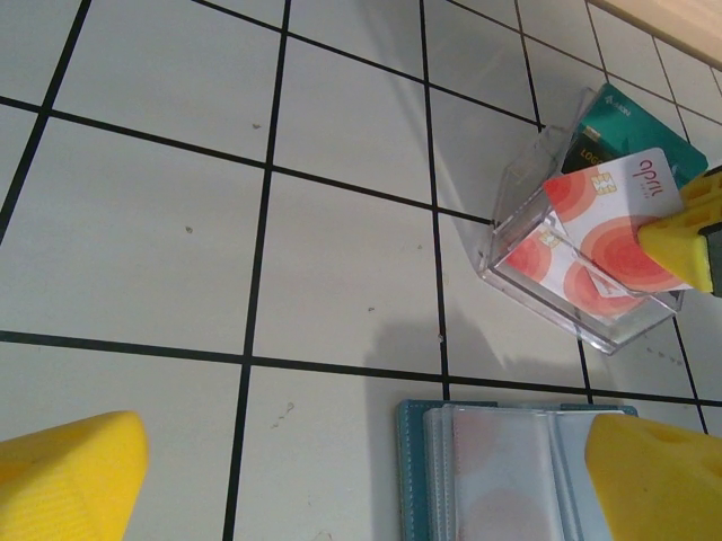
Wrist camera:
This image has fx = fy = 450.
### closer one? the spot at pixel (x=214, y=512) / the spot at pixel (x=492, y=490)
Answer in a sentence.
In the depth comparison of the spot at pixel (x=214, y=512) and the spot at pixel (x=492, y=490), the closer one is the spot at pixel (x=214, y=512).

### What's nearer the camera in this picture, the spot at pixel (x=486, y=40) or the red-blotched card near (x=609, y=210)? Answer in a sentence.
Weighing the spot at pixel (x=486, y=40) against the red-blotched card near (x=609, y=210) for camera distance, the nearer is the red-blotched card near (x=609, y=210).

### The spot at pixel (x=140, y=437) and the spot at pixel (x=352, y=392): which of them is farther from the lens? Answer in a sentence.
From the camera's viewpoint, the farther of the spot at pixel (x=140, y=437) and the spot at pixel (x=352, y=392) is the spot at pixel (x=352, y=392).

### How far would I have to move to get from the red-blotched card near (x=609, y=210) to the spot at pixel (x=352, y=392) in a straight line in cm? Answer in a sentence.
The red-blotched card near (x=609, y=210) and the spot at pixel (x=352, y=392) sit about 15.6 cm from each other.

